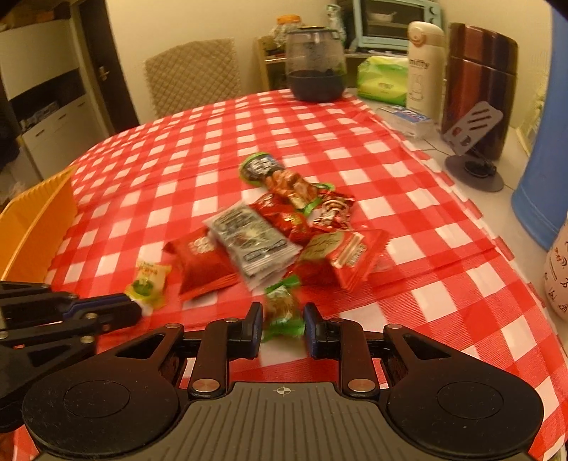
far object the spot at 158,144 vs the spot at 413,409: the spot at 158,144
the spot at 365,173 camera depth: 11.2 inches
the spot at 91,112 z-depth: 87.2 inches
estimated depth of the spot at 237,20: 37.8 inches
